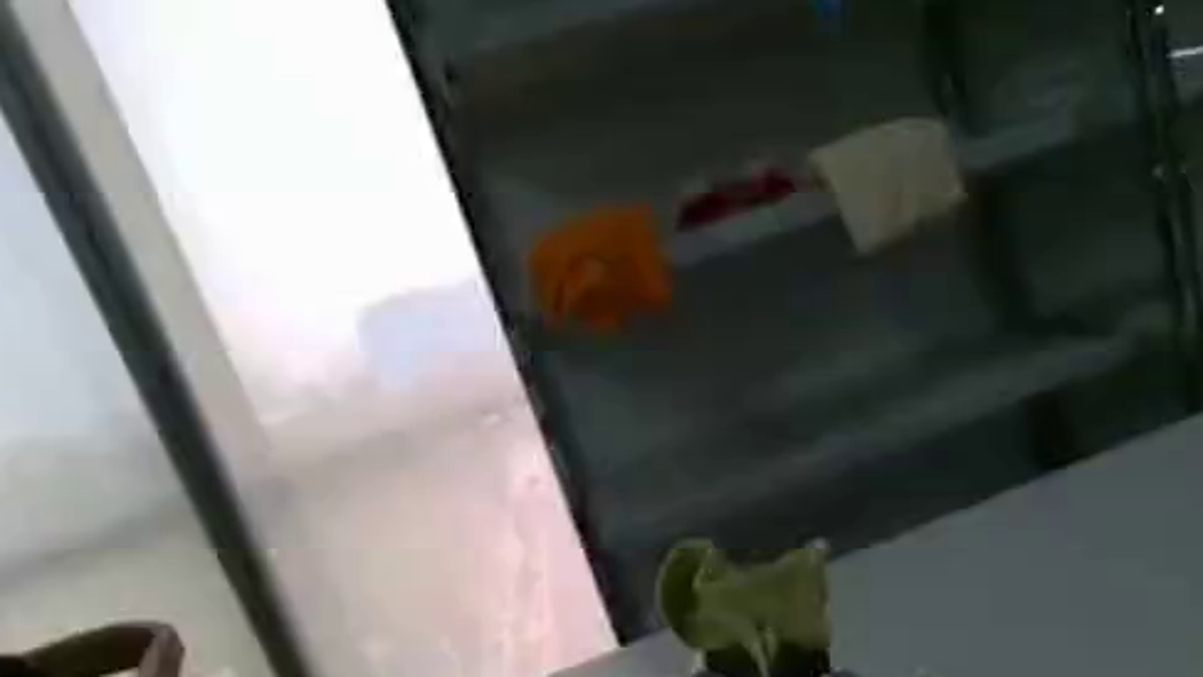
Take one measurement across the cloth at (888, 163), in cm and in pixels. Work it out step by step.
Real span: about 15.3 cm
Edge pixels: (871, 129), (919, 224)
Apparent span = sqrt((919 - 871)^2 + (224 - 129)^2) = 106 px
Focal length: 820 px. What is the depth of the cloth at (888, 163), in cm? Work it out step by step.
Depth = focal length * real span / apparent span = 820 * 15.3 / 106 = 118.4 cm
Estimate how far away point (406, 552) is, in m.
1.707
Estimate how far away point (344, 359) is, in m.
1.616
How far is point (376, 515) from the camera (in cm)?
168.4
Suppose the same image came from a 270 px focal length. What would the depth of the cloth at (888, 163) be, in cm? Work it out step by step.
Depth = focal length * real span / apparent span = 270 * 15.3 / 106 = 39.0 cm
